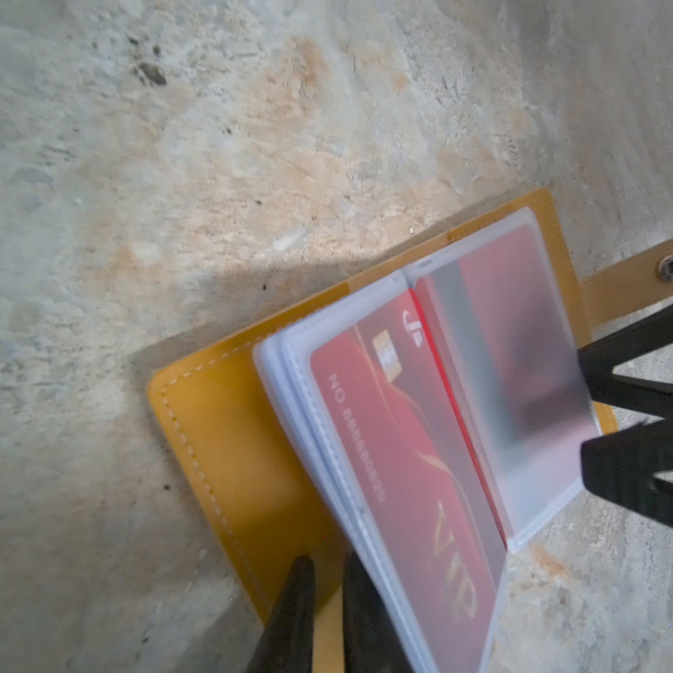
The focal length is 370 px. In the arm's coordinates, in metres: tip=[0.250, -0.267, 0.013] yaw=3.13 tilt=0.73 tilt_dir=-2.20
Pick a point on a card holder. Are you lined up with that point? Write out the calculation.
Card holder: pixel (227, 442)
Going straight down, the gripper lands at: (307, 562)
Gap right in the image ≈ -0.023 m
Gap up in the image ≈ 0.032 m
Image right, in the arm's axes = (cos(yaw), sin(yaw)) = (cos(3.13), sin(3.13)) = (-1.000, 0.012)
Image up, in the arm's axes = (-sin(yaw), cos(yaw)) = (-0.012, -1.000)
Move = gap right × image right + gap up × image up = -0.023 × (-1.000, 0.012) + 0.032 × (-0.012, -1.000) = (0.023, -0.032) m
New position = tip + move = (0.250, -0.267) + (0.023, -0.032) = (0.273, -0.299) m
Length of the move = √(0.023² + (-0.032)²) = 0.039 m
Lined up (within 0.02 m)? 0.039 ≥ 0.02, so no
